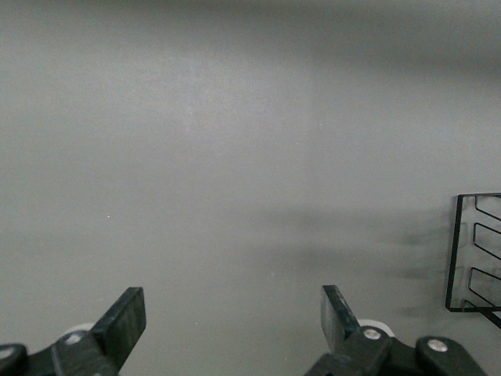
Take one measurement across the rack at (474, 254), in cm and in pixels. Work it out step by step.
True size ≈ 23.0 cm
Edges: (472, 194), (472, 312)
Apparent size = 312 − 194 = 118 px
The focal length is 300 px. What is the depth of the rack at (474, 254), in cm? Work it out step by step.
Depth = focal length × true size / apparent size = 300 × 23.0 / 118 = 58.5 cm
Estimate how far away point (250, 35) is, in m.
0.506
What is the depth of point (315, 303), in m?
0.589
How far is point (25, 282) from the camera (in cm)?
59.5
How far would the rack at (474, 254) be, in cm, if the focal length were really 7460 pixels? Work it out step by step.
Depth = focal length × true size / apparent size = 7460 × 23.0 / 118 = 1454.1 cm
